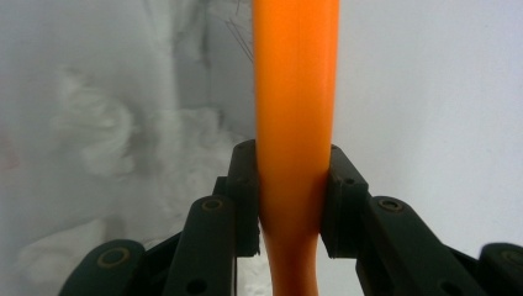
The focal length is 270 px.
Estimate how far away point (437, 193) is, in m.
0.19
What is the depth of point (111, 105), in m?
0.12
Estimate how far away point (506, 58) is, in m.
0.19
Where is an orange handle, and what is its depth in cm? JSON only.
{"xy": [295, 22], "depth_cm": 6.7}
